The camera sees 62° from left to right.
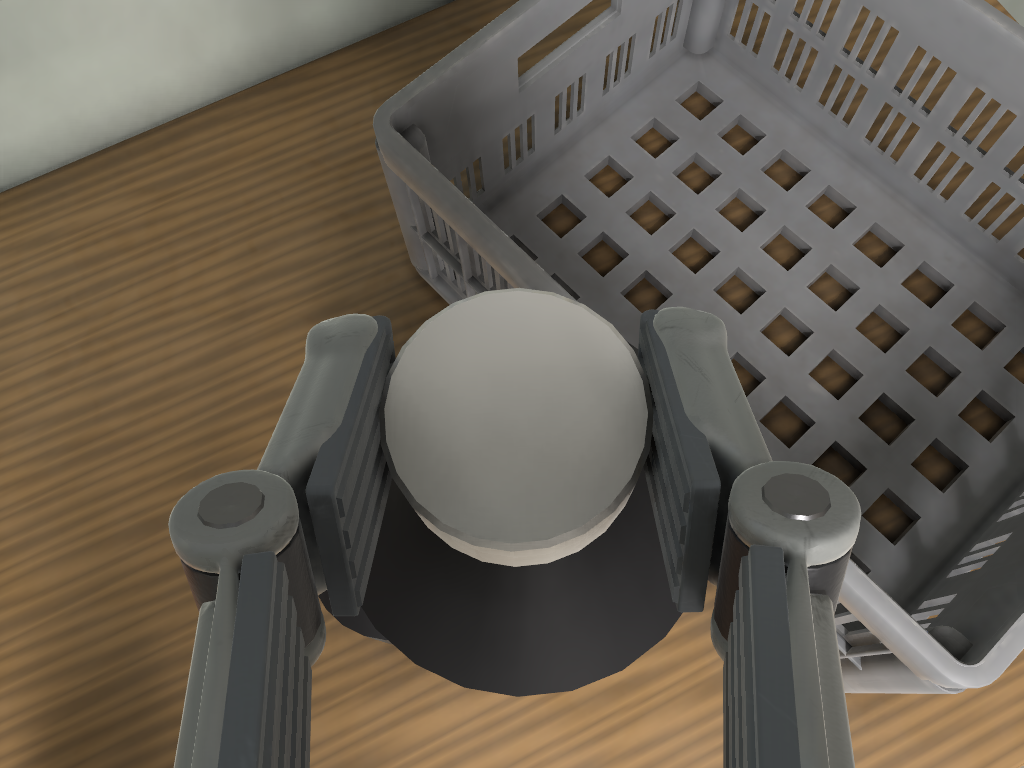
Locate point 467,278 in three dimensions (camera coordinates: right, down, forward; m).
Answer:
(-0.027, -0.064, 0.516)

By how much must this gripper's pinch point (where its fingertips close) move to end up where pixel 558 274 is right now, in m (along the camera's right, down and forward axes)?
(0.032, -0.083, 0.461)

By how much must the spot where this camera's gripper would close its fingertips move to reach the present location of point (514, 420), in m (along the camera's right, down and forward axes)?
(0.000, 0.000, -0.008)

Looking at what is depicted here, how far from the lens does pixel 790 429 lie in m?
0.57

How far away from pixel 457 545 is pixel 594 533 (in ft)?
0.07

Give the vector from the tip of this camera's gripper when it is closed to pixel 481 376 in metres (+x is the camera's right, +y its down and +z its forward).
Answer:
(-0.005, -0.007, -0.005)

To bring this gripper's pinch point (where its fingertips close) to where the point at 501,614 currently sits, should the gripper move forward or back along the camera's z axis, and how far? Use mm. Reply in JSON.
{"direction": "forward", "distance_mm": 22}

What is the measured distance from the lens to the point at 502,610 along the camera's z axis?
0.16 metres

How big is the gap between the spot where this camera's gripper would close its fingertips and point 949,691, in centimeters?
32.3

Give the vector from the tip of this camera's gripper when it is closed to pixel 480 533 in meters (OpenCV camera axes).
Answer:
(-0.005, 0.016, -0.013)

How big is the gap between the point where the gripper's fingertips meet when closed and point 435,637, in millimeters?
56

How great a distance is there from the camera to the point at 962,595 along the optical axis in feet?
1.45

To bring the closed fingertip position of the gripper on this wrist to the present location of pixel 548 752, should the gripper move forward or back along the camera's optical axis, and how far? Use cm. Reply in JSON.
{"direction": "forward", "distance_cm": 36.7}

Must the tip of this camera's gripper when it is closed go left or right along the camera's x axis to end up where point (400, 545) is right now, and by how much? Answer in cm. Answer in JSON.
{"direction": "left", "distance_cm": 2.2}

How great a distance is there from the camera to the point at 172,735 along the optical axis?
514 millimetres

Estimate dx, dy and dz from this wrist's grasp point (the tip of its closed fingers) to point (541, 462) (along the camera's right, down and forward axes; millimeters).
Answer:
(4, 6, -10)

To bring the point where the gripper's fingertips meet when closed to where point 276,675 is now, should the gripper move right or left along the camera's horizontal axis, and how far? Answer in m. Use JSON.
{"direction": "left", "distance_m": 0.024}

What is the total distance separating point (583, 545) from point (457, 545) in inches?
0.81

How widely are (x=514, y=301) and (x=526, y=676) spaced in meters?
0.08

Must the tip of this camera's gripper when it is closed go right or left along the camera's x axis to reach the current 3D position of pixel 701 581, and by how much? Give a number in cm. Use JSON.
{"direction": "right", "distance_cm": 2.5}
